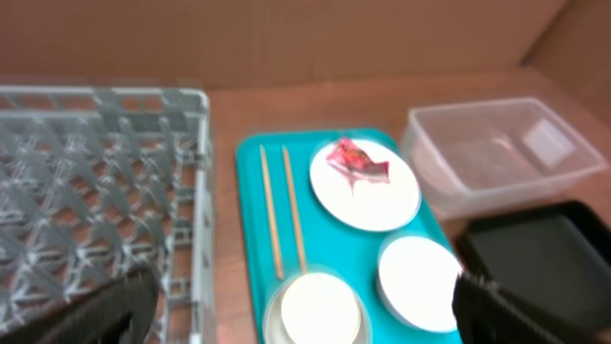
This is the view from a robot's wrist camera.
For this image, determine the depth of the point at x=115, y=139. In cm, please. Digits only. 50.5
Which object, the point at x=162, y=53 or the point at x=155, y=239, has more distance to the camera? point at x=162, y=53
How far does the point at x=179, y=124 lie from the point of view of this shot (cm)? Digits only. 52.0
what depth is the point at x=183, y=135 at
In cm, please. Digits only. 52.9
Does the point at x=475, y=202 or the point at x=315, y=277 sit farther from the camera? point at x=475, y=202
